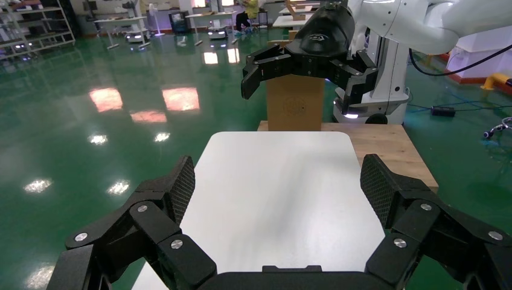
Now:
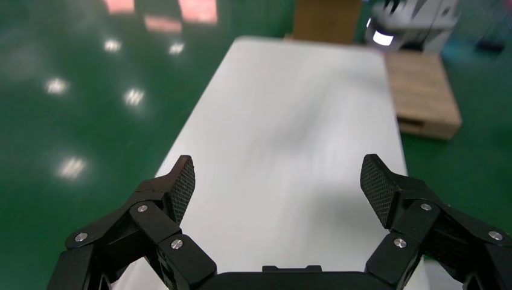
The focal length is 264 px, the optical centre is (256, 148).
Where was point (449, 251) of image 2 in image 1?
on the gripper
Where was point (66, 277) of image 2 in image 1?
on the gripper
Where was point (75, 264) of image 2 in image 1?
on the gripper
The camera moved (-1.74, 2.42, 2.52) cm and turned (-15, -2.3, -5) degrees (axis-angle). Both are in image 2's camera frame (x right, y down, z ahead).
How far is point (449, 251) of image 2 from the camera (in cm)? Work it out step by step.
Same point in image 1: it moves with the camera, so can't triangulate
Depth ≈ 9.8 cm
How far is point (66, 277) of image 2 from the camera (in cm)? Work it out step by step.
Same point in image 1: it moves with the camera, so can't triangulate
Depth ≈ 7.5 cm
